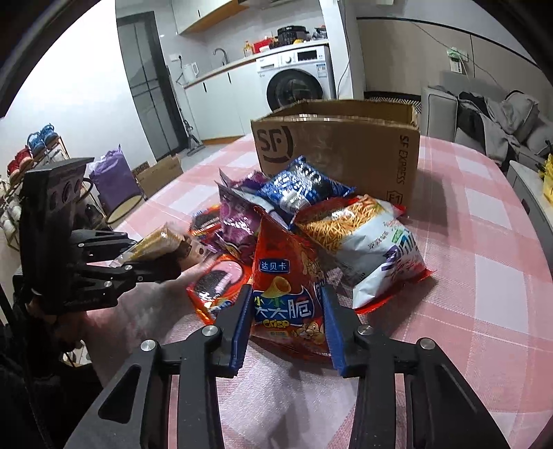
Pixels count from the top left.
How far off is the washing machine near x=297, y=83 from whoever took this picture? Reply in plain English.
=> Roughly 1587mm from the viewpoint.
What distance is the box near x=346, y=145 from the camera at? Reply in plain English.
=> That's 224mm.
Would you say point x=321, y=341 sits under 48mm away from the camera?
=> nope
